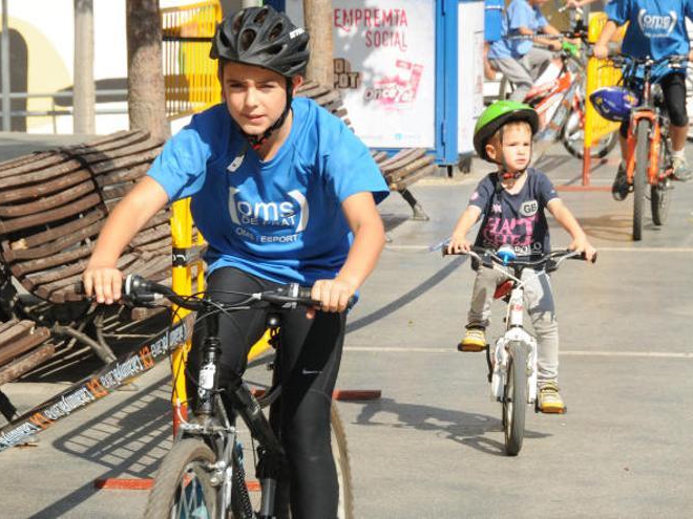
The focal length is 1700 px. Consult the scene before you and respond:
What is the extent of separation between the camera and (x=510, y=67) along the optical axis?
1870 centimetres

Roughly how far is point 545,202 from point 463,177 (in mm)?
9982

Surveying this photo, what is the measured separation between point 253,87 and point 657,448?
3188 mm

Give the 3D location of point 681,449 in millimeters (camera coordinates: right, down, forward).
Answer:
(1367, 775, 6941)

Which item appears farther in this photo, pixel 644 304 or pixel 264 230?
pixel 644 304

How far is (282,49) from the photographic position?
172 inches

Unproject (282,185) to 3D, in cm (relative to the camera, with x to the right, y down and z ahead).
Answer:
(-17, -20, 457)

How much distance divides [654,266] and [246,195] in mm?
7399

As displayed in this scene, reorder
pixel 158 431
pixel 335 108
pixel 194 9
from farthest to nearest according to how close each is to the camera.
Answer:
pixel 194 9
pixel 335 108
pixel 158 431

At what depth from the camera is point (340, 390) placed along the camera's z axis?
26.2 feet

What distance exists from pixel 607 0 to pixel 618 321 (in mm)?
14204

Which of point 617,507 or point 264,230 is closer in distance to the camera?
point 264,230

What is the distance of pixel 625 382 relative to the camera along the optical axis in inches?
322

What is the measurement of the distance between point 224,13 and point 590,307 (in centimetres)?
1536

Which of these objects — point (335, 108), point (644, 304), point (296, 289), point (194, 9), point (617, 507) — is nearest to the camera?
point (296, 289)

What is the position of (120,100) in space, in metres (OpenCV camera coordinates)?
(-3.37, -2.38, 25.25)

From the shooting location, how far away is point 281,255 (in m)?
4.70

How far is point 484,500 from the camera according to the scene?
624 cm

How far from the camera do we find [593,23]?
17442 millimetres

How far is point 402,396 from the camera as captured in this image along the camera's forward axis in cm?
797

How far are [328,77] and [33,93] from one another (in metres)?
10.8

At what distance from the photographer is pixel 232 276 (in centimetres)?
471

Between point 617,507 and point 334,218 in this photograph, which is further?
point 617,507
